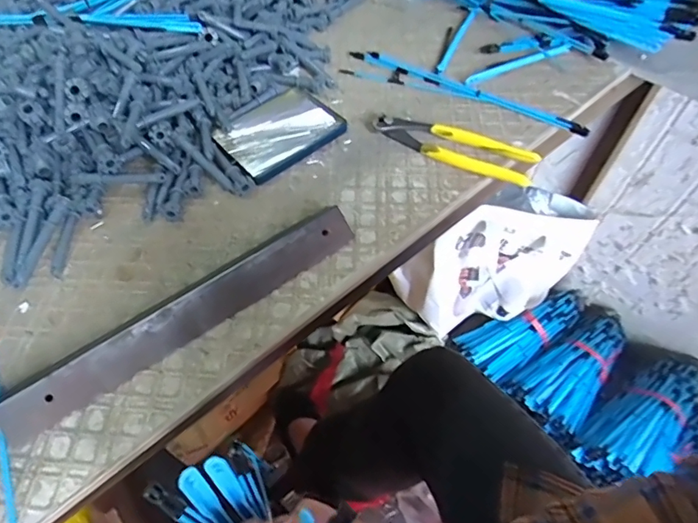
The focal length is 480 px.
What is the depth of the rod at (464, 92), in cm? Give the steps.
Opposite edges: (343, 71), (586, 136)
Physical size across the view: about 29.2 cm
Apparent size = sqrt((586 - 343)^2 + (136 - 71)^2) = 252 px
Depth = focal length * physical size / apparent size = 480 * 29.2 / 252 = 55.6 cm
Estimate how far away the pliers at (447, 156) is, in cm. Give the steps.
Opposite edges: (373, 125), (528, 176)
Physical size across the view: about 17.0 cm
Apparent size = sqrt((528 - 373)^2 + (176 - 125)^2) = 163 px
Depth = focal length * physical size / apparent size = 480 * 17.0 / 163 = 50.1 cm
